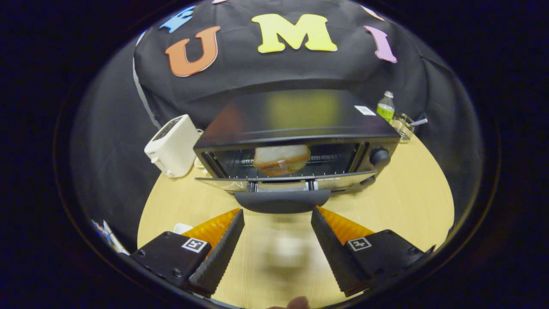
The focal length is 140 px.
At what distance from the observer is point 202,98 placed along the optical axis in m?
0.553

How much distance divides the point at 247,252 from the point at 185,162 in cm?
36.9

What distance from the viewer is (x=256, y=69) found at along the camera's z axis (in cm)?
49.2

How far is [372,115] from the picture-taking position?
0.182 m

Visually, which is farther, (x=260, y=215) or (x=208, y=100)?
(x=208, y=100)

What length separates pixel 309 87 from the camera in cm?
55.7

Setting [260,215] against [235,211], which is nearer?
[235,211]

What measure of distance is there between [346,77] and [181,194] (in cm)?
87.5

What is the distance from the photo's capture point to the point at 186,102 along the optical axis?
0.552 m

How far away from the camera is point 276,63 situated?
47.7cm

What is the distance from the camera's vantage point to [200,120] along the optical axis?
639 mm

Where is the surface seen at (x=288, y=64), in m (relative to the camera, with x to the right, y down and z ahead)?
(0.046, -0.472, 0.479)

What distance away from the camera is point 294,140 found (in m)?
0.161

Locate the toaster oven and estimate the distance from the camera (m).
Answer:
[295,141], 0.161 m

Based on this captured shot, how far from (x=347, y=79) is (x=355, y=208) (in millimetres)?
653

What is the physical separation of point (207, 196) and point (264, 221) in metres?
0.175

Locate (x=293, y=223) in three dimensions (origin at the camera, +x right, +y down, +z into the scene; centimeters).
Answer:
(3.0, 15.8, 25.2)

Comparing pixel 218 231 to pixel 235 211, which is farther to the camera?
pixel 235 211
